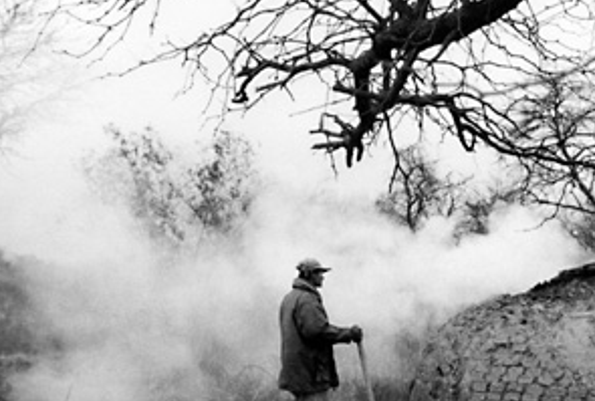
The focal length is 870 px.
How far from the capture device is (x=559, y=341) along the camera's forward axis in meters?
7.24

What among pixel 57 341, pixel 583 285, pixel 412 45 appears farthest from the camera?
pixel 57 341

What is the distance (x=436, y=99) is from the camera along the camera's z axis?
22.9 ft

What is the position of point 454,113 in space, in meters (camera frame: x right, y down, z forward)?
(1.42, -0.78, 7.70)

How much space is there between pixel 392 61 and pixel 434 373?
9.81 ft

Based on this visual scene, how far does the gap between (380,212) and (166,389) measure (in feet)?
14.4

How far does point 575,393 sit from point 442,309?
5700mm

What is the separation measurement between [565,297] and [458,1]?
125 inches

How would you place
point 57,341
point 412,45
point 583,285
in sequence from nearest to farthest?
point 412,45
point 583,285
point 57,341

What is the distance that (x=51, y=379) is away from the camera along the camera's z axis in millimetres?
12697

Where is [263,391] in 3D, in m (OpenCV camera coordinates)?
(-0.51, 2.99, 13.72)

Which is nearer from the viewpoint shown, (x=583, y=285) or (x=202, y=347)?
(x=583, y=285)

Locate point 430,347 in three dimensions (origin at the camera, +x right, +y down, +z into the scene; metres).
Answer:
(1.28, 1.41, 8.23)

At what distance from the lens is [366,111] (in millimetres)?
7182

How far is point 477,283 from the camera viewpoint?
1230 cm

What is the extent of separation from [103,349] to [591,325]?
892cm

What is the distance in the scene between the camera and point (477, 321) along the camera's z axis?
26.0 ft

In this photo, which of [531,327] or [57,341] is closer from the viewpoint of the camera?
[531,327]

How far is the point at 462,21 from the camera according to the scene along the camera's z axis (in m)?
6.21

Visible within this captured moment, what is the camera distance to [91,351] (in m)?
14.0

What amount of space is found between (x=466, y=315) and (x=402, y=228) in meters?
5.66

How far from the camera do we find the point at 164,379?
1411 centimetres

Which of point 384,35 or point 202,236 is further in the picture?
point 202,236
